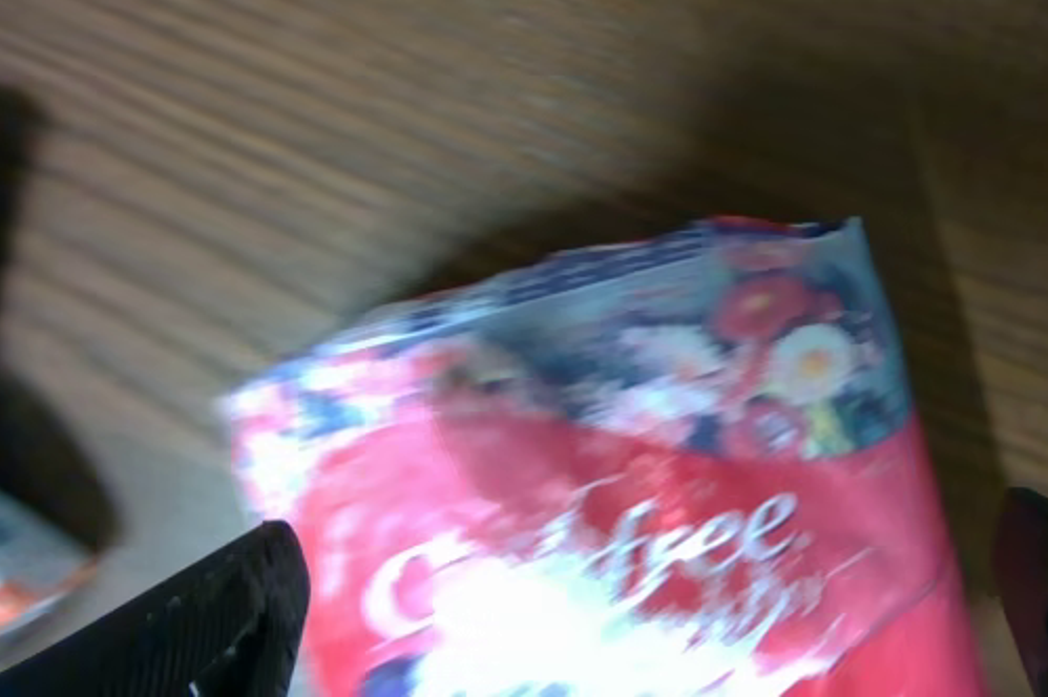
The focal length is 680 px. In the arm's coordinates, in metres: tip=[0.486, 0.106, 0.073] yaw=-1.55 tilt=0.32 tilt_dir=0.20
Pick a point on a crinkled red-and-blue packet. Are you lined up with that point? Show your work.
Crinkled red-and-blue packet: at (589, 465)
Spot straight below the gripper: (635, 503)
Error right in the image ≈ -0.008 m
Error up in the image ≈ 0.006 m
Image right, in the arm's axes = (cos(yaw), sin(yaw)) = (cos(-1.55), sin(-1.55)) = (0.021, -1.000)
Image up, in the arm's axes = (-sin(yaw), cos(yaw)) = (1.000, 0.021)
Move = error right × image right + error up × image up = -0.008 × (0.021, -1.000) + 0.006 × (1.000, 0.021) = (0.006, 0.008) m
New position = tip + move = (0.486, 0.106) + (0.006, 0.008) = (0.492, 0.114) m
Length of the move = √(0.006² + 0.008²) = 0.010 m
Lined up (within 0.02 m)? 0.010 < 0.02, so yes
